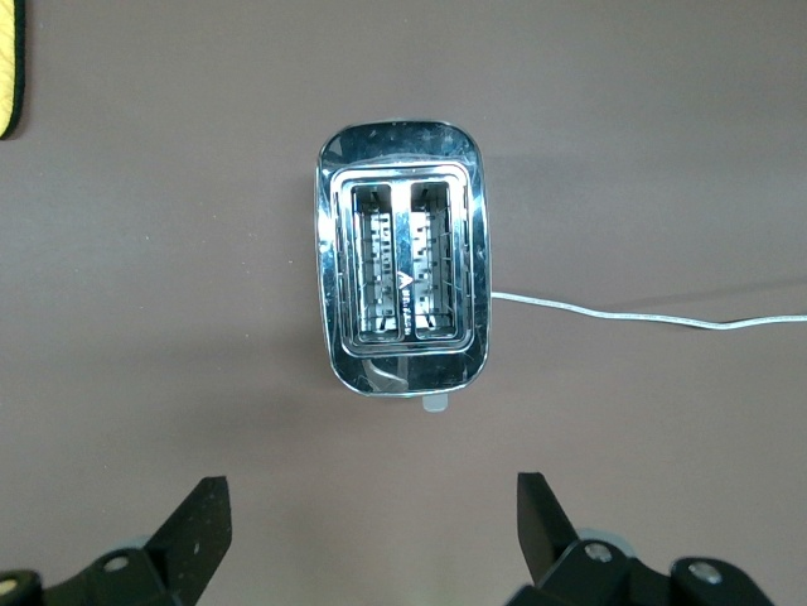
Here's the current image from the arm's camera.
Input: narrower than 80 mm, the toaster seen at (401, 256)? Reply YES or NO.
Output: NO
